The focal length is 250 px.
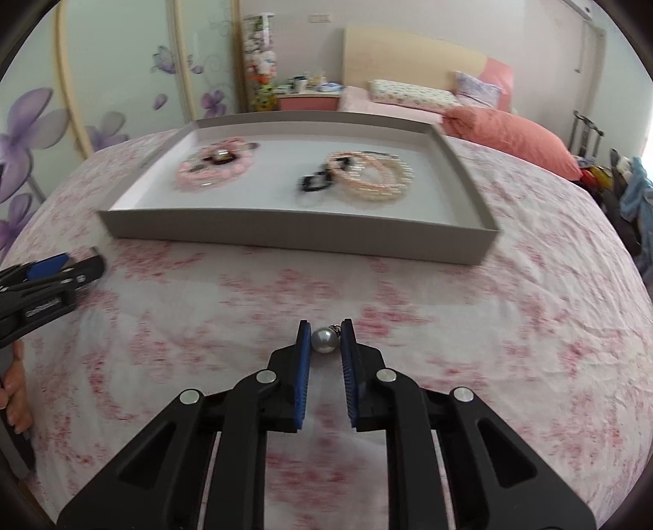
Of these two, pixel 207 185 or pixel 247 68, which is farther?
pixel 247 68

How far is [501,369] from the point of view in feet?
0.36

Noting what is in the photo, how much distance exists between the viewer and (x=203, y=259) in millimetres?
162

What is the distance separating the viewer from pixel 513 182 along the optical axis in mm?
252

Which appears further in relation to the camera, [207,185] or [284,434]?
[207,185]

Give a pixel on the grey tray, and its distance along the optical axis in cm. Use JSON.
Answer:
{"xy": [302, 235], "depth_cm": 15.3}

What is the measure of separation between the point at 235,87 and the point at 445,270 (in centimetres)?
227.7

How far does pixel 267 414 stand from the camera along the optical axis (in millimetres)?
61

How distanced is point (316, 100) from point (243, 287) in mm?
1874

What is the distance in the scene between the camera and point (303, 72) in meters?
1.67

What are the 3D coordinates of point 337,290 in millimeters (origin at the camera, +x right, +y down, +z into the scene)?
(7, 15, 148)

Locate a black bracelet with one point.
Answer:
[316,184]

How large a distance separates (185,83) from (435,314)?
169.4 cm

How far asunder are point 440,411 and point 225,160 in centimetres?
28.6

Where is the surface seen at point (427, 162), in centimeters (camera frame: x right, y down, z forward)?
(11.4, -11.6, 25.2)

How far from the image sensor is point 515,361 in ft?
0.37

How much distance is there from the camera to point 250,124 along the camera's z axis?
287 mm

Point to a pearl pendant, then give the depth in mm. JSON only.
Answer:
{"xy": [323, 341], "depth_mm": 119}

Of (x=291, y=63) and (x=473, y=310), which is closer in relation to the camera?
(x=473, y=310)

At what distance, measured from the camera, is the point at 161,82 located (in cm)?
86.7
